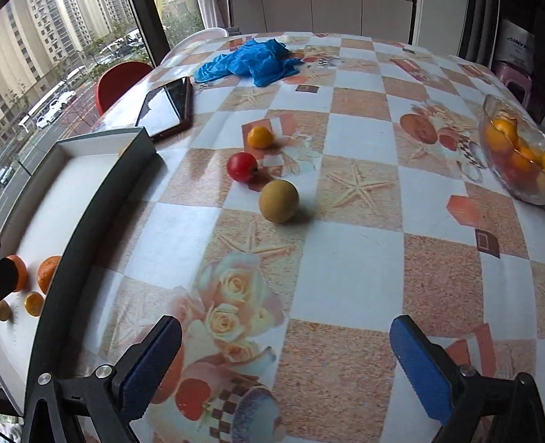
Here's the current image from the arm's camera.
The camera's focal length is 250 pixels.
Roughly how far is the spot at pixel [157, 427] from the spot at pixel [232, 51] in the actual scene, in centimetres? My estimate is 56 centimetres.
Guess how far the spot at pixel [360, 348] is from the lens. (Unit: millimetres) Somewhere near 114 millimetres.
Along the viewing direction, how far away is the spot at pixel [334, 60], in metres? I'd estimate 0.32 metres.
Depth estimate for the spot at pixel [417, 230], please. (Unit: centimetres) 15 centimetres, roughly.
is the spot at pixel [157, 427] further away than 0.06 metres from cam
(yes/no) yes
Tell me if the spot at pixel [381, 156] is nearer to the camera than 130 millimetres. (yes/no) no
